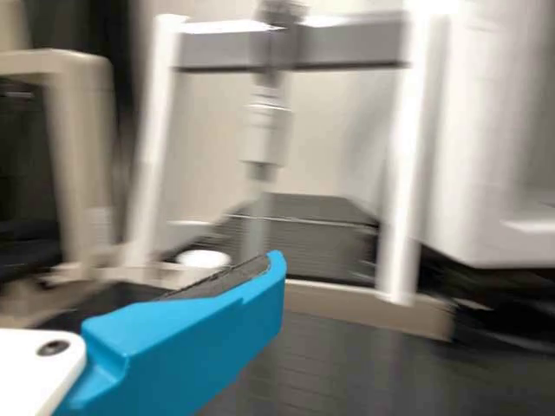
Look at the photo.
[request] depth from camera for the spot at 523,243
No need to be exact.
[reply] 36 cm
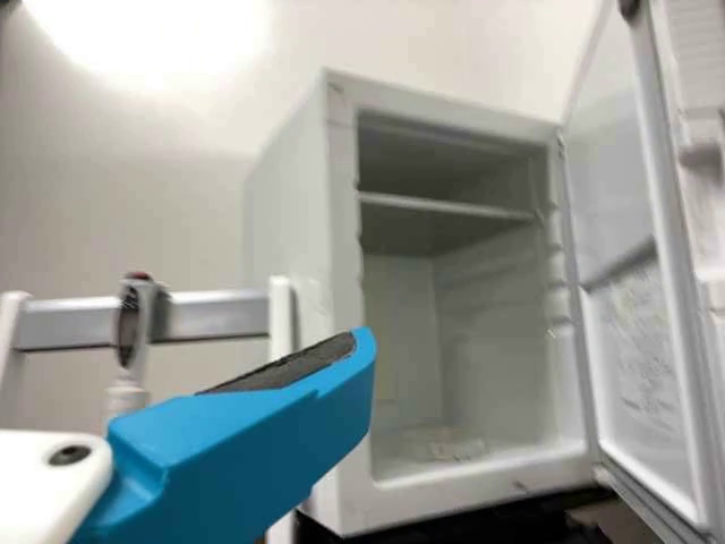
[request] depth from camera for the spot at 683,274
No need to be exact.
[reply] 29 cm
